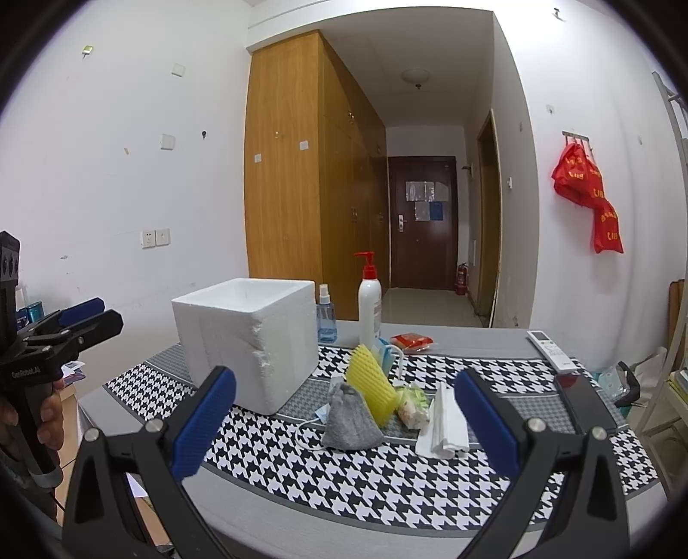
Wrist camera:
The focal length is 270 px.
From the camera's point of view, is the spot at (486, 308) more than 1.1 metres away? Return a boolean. true
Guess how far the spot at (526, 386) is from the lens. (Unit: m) The depth is 0.349 metres.
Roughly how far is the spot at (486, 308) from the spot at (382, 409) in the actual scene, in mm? They're about 2828 millimetres apart.
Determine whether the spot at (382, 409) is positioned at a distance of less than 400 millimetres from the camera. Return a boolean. true
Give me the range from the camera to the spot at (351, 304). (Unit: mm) Around 2254 millimetres.
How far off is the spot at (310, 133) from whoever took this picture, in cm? The camera is 144.5 centimetres from the spot at (310, 133).
